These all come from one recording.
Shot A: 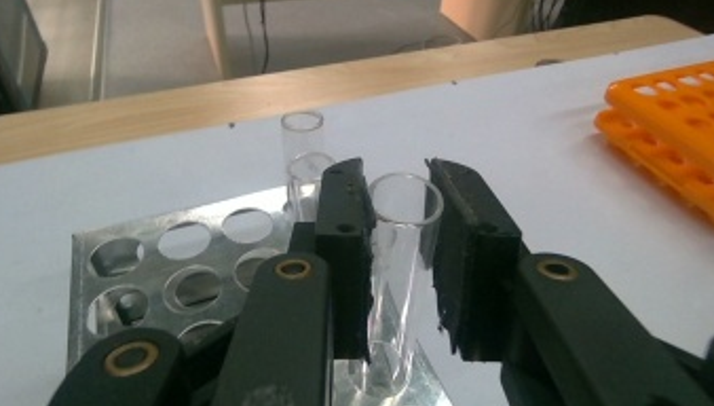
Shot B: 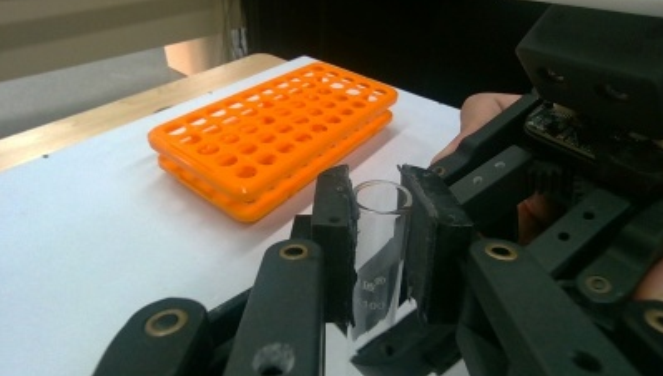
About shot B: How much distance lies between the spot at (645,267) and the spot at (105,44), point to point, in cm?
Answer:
approximately 174.3 centimetres
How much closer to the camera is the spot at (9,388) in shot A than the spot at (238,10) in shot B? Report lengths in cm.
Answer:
153.4 centimetres
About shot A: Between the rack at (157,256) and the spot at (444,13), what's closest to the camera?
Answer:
the rack at (157,256)
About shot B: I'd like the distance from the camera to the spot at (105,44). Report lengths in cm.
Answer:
approximately 142.1 centimetres
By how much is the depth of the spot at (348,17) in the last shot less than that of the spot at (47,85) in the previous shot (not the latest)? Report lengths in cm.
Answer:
38.5 centimetres
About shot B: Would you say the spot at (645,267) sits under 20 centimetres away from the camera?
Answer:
yes
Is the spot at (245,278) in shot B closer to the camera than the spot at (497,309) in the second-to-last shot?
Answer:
no
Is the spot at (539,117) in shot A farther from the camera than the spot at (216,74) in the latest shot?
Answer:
no
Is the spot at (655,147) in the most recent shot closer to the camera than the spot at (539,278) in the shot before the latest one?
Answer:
no
